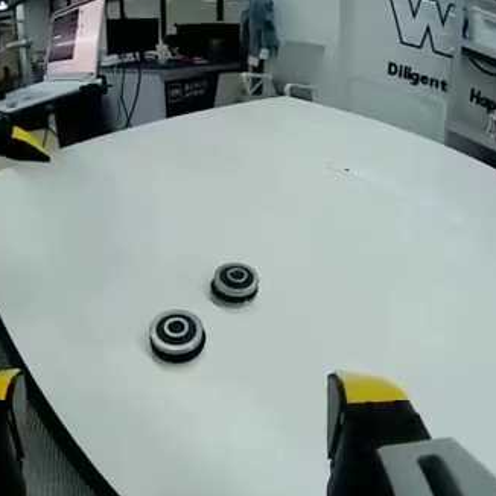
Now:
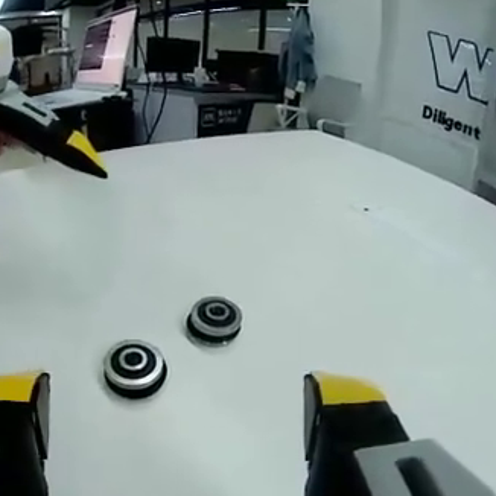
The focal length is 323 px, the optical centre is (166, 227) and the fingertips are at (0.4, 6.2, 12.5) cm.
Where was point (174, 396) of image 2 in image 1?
[213, 357]
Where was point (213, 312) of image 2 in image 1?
[234, 276]
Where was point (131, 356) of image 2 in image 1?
[174, 325]
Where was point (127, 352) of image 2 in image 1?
[169, 321]
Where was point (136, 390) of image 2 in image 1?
[181, 354]
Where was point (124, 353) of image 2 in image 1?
[167, 323]
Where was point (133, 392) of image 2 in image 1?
[179, 357]
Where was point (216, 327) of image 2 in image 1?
[237, 289]
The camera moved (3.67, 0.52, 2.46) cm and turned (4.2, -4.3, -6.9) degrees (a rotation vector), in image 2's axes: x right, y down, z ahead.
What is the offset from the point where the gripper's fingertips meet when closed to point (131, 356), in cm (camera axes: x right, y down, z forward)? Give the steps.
Match in image 1: (174, 325)
Lens distortion: small
Corrected for the turn = (174, 325) rotated by (-4.2, 4.3, 6.9) degrees = (185, 354)
Shift in x = 185 - 131 = 54 px
Pixels from centre = 185 - 166 = 19 px
Depth = (focal length * move right - pixels from centre * move ahead) / shift = (323 * 3.67 - 19 * 2.46) / 54 = (1185.41 - 46.74) / 54 = 1138.67 / 54 = 21.1 cm
Right of the camera: about -2.4 cm
Down from the camera: about 9.0 cm
From the fingertips = (right, down, depth) - fingertips = (-2.4, 9.0, 21.1) - (0.4, 6.2, 12.5) = (-2.8, 2.8, 8.6) cm
Would closing now pinch that exact spot? no
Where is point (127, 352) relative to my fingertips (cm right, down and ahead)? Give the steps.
Match in image 1: (169, 321)
Lens distortion: small
Corrected for the turn = (169, 321) rotated by (-4.2, 4.3, 6.9) degrees = (181, 349)
Shift in x = 181 - 127 = 54 px
Pixels from centre = 181 - 166 = 15 px
Depth = (focal length * move right - pixels from centre * move ahead) / shift = (323 * 3.67 - 15 * 2.46) / 54 = (1185.41 - 36.9) / 54 = 1148.51 / 54 = 21.3 cm
Right of the camera: about -2.8 cm
Down from the camera: about 8.8 cm
From the fingertips = (right, down, depth) - fingertips = (-2.8, 8.8, 21.3) - (0.4, 6.2, 12.5) = (-3.2, 2.6, 8.8) cm
Would closing now pinch that exact spot? no
